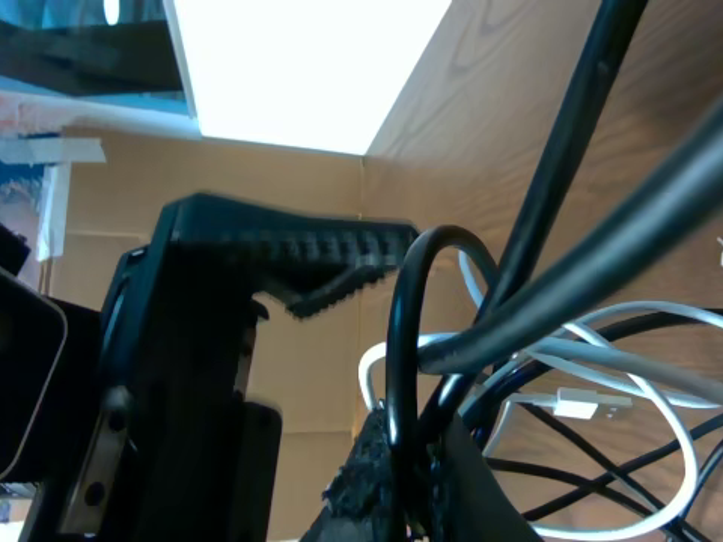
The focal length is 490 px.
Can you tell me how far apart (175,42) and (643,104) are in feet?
2.349

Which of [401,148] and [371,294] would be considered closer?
[401,148]

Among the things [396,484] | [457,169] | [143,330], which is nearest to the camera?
[396,484]

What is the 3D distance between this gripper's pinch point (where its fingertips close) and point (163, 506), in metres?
0.094

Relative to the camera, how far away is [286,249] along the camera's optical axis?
6.27 inches

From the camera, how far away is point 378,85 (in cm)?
82.9

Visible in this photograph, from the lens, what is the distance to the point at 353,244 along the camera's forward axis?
155 millimetres

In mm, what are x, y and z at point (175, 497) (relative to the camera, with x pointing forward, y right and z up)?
(154, -57, -69)

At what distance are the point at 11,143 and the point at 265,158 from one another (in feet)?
1.545

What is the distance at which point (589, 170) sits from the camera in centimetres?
33.3

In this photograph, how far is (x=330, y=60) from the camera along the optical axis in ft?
2.536

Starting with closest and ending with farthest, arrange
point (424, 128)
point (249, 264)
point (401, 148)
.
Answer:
point (249, 264), point (424, 128), point (401, 148)

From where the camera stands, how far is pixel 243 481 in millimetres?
168

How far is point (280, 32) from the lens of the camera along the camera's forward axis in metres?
0.718

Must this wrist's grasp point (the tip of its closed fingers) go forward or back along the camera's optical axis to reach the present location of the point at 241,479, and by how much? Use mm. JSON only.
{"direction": "forward", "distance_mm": 73}

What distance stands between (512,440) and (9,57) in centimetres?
110.2

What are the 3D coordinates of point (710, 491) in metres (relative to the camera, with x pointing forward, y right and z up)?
(0.229, 0.174, -0.110)

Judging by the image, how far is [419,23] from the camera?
673 millimetres

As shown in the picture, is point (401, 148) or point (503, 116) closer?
point (503, 116)

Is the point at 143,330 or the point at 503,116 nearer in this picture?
the point at 143,330

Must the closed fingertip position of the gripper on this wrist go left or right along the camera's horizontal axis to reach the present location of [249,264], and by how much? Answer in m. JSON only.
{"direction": "left", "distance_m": 0.045}

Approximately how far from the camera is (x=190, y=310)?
0.165 m

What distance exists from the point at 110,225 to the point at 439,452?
41.04 inches

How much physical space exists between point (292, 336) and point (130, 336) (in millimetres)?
878

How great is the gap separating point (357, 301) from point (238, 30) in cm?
55.9

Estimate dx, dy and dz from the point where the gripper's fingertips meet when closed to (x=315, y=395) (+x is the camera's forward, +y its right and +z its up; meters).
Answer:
(0.913, -0.099, -0.219)

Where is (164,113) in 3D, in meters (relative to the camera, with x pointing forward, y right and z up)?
(1.046, -0.407, 0.328)
